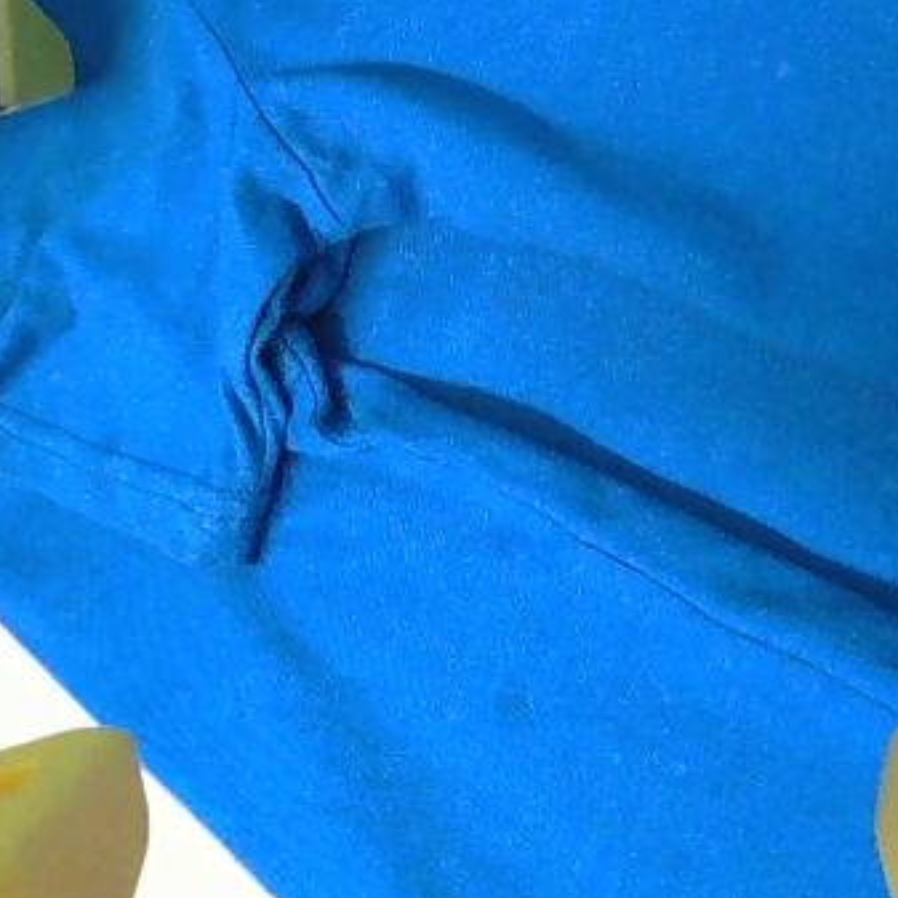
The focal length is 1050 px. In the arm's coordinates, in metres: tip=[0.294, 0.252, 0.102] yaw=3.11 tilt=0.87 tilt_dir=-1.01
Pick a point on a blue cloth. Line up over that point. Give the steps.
Blue cloth: pixel (640, 299)
Going straight down, the gripper lands at: (811, 715)
Offset right in the image ≈ -0.025 m
Offset up in the image ≈ 0.071 m
Image right, in the arm's axes = (cos(yaw), sin(yaw)) = (cos(3.11), sin(3.11)) = (-1.000, 0.032)
Image up, in the arm's axes = (-sin(yaw), cos(yaw)) = (-0.032, -1.000)
Move = offset right · image right + offset up · image up = -0.025 · (-1.000, 0.032) + 0.071 · (-0.032, -1.000) = (0.023, -0.072) m
Goal = tip + move = (0.294, 0.252) + (0.023, -0.072) = (0.317, 0.180) m
Length of the move = √(0.023² + (-0.072)²) = 0.076 m
Lined up before moving (within 0.02 m)? 0.076 ≥ 0.02, so no
